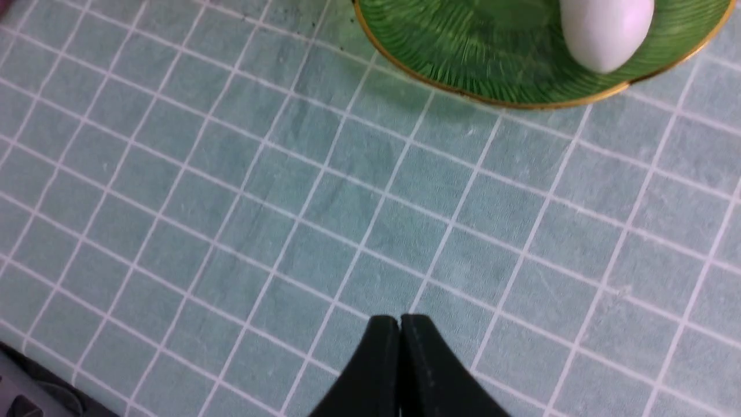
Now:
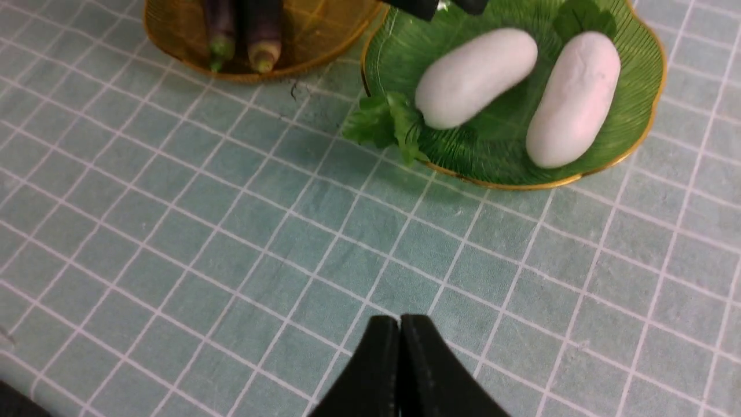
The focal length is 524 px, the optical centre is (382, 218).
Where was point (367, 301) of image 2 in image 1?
[362, 247]
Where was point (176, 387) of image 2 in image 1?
[163, 346]
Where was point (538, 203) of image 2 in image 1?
[574, 113]
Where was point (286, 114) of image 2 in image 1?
[251, 13]
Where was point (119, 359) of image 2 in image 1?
[102, 318]
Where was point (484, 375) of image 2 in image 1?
[501, 329]
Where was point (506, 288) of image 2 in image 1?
[529, 226]
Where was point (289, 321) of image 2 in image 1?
[276, 272]
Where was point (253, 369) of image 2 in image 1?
[242, 326]
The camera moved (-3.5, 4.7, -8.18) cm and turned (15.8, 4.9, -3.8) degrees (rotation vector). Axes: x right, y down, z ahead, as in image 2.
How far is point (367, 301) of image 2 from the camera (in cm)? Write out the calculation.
Same point in image 1: (362, 247)
Lens distortion: small
With the camera's turn undone = (362, 247) rotated by (-15.8, -4.9, 3.8) degrees = (307, 396)
Parallax in y = 396 - 301 = 95 px
Pixels from centre = 396 - 218 = 178 px
Depth = (focal length × move down - pixels from centre × move ahead) / parallax = (524 × 4.7 - 178 × (-8.18)) / 95 = (2462.8 - (-1456.04)) / 95 = 3918.84 / 95 = 41.3 cm
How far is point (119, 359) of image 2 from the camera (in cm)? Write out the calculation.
Same point in image 1: (102, 318)
Lens distortion: small
With the camera's turn undone = (102, 318) rotated by (-15.8, -4.9, 3.8) degrees = (-2, 467)
Parallax in x = -2 - 119 = -121 px
Pixels from centre = -2 - 382 = -384 px
Depth = (focal length × move right - pixels from centre × move ahead) / parallax = (524 × (-3.5) - (-384) × (-8.18)) / (-121) = (-1834 - 3141.12) / (-121) = -4975.12 / (-121) = 41.1 cm
